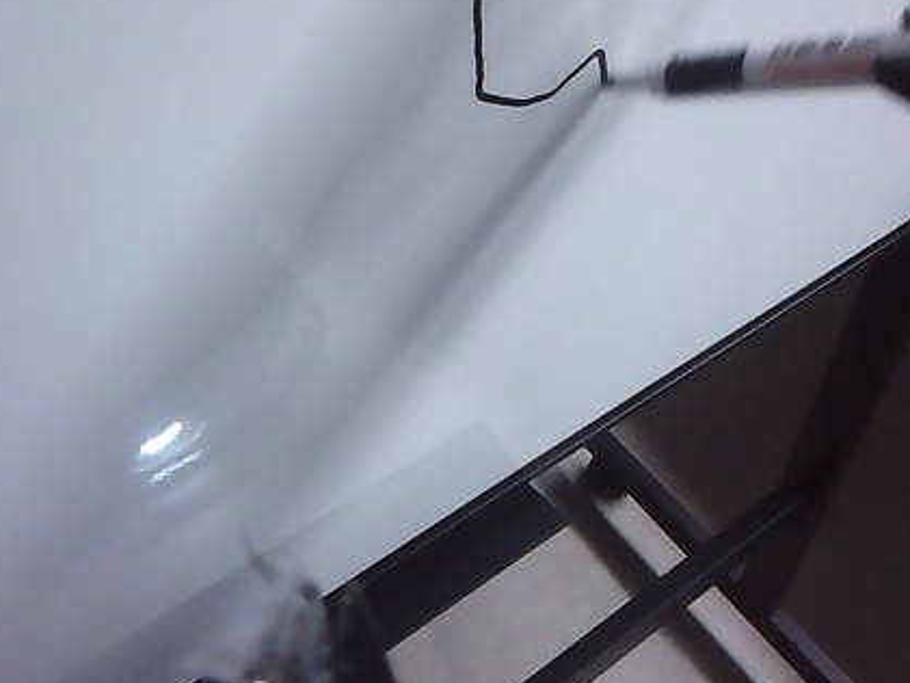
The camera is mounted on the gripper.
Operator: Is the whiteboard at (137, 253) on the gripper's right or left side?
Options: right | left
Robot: left
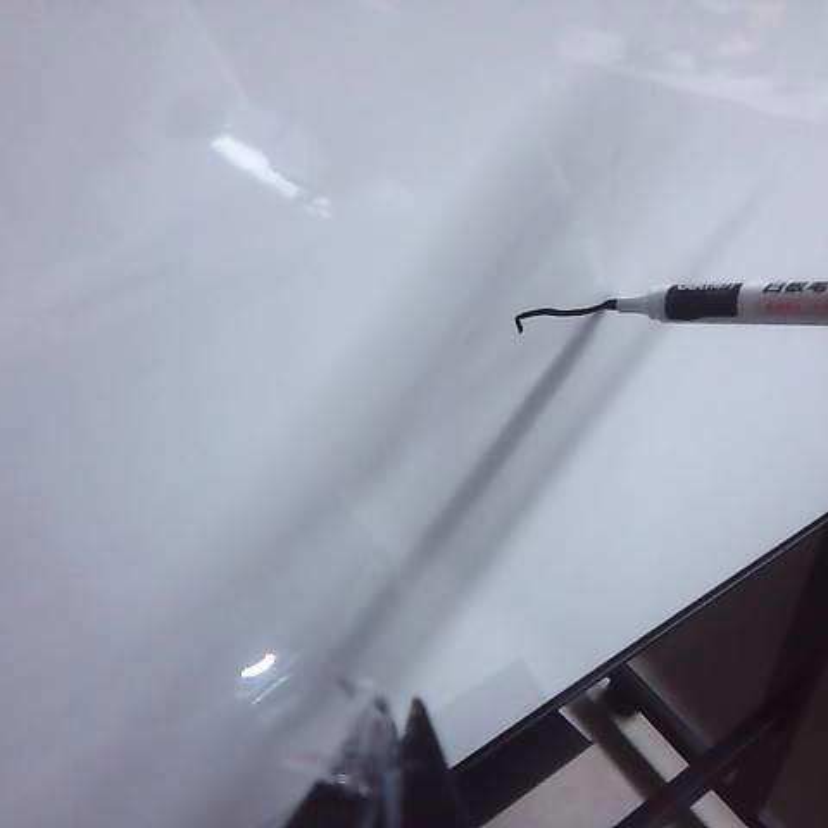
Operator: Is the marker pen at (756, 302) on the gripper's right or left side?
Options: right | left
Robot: right
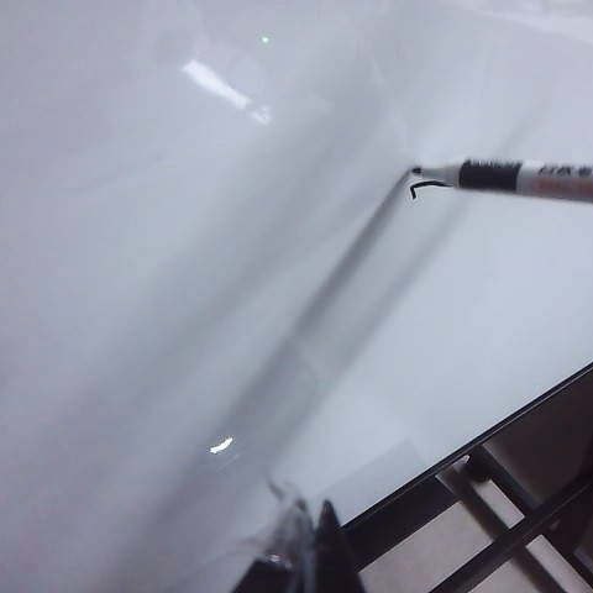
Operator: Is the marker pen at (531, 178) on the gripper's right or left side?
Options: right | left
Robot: right
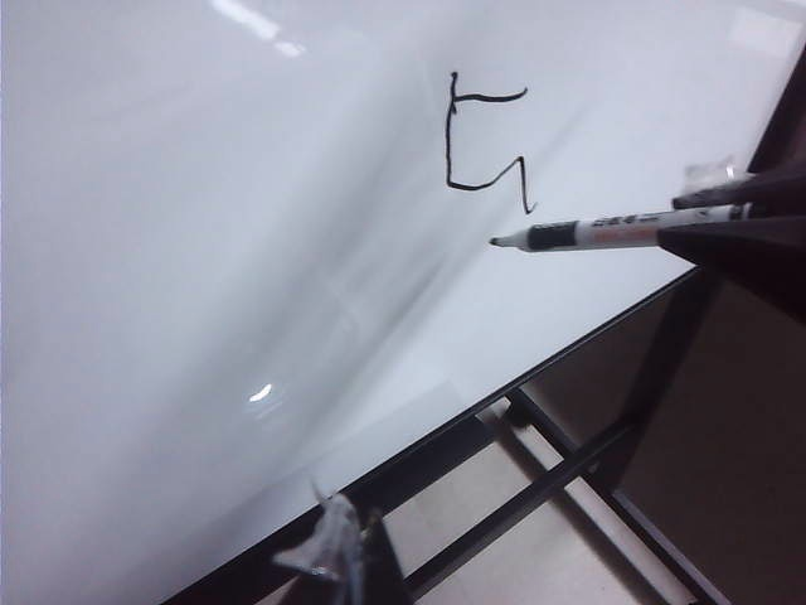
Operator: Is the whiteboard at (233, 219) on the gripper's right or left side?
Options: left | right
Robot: left
